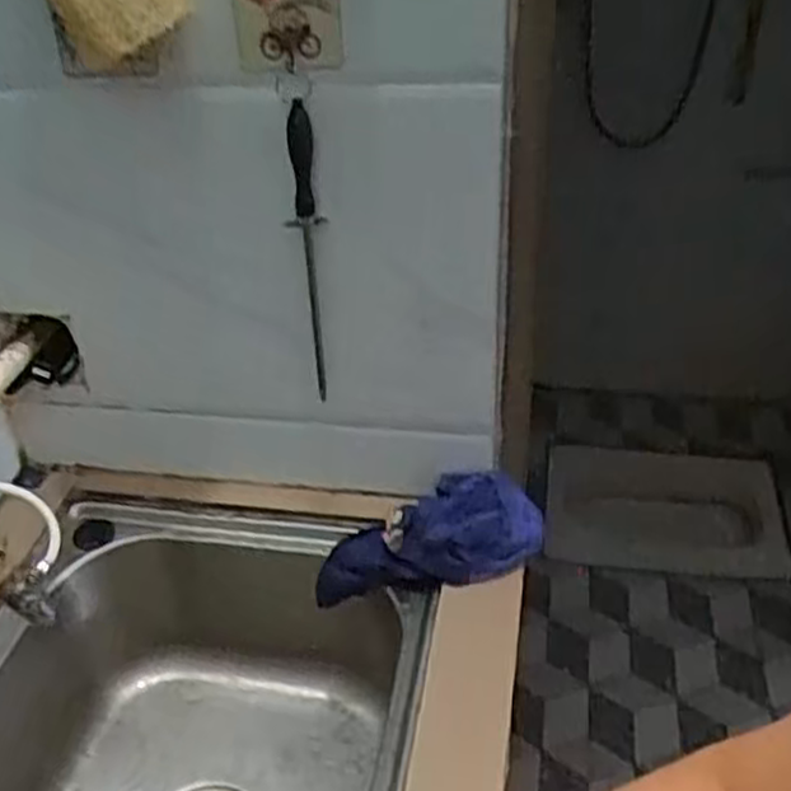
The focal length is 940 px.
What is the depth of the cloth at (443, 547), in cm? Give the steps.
Edge pixels: (320, 567), (544, 527)
Actual span ~ 19.5 cm
Span in pixels = sqrt((544 - 320)**2 + (567 - 527)**2) = 228 px
Depth = focal length * actual span / span in pixels = 940 * 19.5 / 228 = 80.4 cm
